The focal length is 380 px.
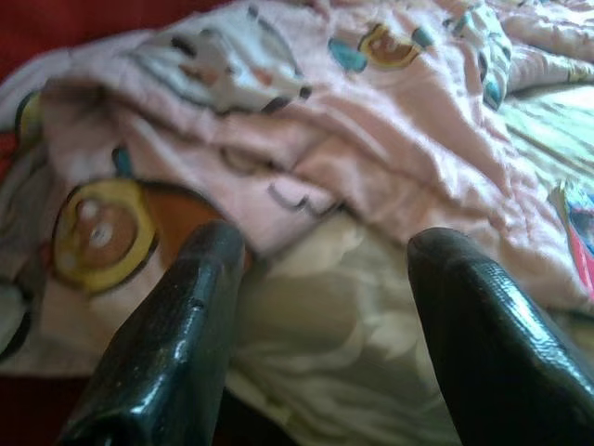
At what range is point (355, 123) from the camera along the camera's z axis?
0.329 m

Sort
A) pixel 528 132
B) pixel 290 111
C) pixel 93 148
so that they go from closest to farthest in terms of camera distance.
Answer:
pixel 93 148
pixel 290 111
pixel 528 132

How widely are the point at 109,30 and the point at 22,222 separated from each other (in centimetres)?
22.0

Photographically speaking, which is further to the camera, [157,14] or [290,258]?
[157,14]

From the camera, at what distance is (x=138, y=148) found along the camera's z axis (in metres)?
0.268

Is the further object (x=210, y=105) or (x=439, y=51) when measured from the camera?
(x=439, y=51)

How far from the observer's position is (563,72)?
1.872 feet

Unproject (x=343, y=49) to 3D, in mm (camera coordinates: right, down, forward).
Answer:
(54, -197, 419)

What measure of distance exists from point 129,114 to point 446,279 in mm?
267

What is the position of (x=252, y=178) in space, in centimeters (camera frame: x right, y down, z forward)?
(-3.3, -3.4, 28.4)

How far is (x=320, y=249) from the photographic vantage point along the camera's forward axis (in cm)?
29.8

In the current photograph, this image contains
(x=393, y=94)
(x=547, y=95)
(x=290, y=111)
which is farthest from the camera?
(x=547, y=95)

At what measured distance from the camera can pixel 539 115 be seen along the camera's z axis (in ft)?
1.674

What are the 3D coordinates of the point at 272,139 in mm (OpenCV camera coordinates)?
(-19, -67, 300)

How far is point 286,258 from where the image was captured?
11.55 inches

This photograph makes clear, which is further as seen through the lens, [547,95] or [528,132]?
[547,95]

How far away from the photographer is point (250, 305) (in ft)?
0.993

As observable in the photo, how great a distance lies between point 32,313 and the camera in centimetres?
28.8

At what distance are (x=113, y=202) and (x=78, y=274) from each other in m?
0.054

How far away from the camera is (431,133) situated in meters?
0.364

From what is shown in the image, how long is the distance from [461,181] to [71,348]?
34.4 cm

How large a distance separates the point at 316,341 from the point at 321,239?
8.2 centimetres

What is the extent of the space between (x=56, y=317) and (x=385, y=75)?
1.255ft
